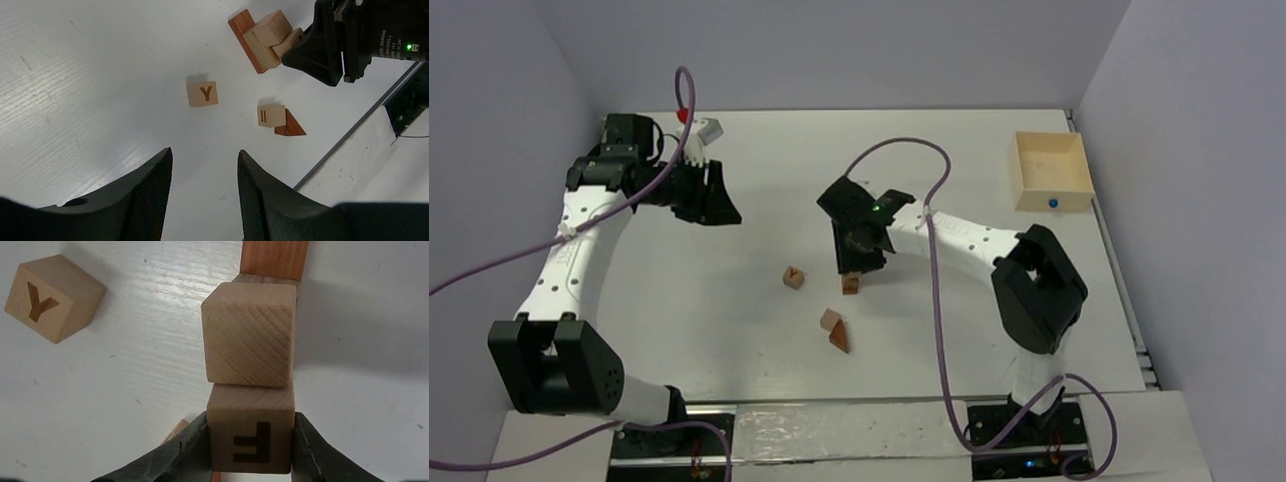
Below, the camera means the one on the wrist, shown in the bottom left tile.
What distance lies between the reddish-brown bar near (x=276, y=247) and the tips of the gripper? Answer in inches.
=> 3.1 in away.
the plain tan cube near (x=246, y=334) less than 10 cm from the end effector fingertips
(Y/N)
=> Y
